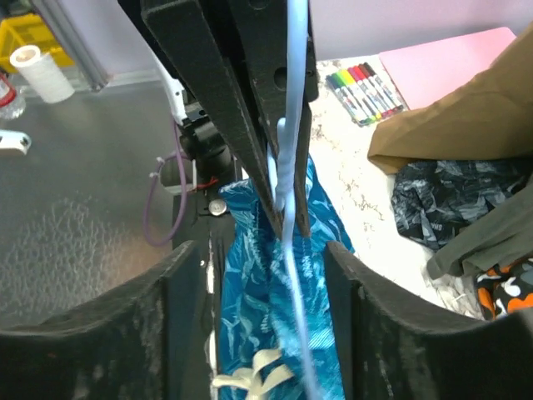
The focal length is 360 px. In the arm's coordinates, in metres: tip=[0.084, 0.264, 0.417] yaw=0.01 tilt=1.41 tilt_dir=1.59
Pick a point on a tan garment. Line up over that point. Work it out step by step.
Tan garment: at (494, 121)
Where the gripper would land: (275, 308)
Error right in the picture: about 0.268 m
Error up in the picture: about 0.256 m
Picture right, in the arm's axes = (cos(yaw), sin(yaw)) = (cos(0.01), sin(0.01)) = (1.000, 0.010)
Picture up, in the arm's axes = (-sin(yaw), cos(yaw)) = (-0.010, 1.000)
Move = error right * picture right + error up * picture up = 0.268 * (1.000, 0.010) + 0.256 * (-0.010, 1.000) = (0.265, 0.259) m
New position = tip + move = (0.084, 0.264) + (0.265, 0.259) = (0.349, 0.523) m
Distance to move = sqrt(0.265^2 + 0.259^2) = 0.371 m
Lined up already (within 0.02 m)? 0.371 >= 0.02, so no
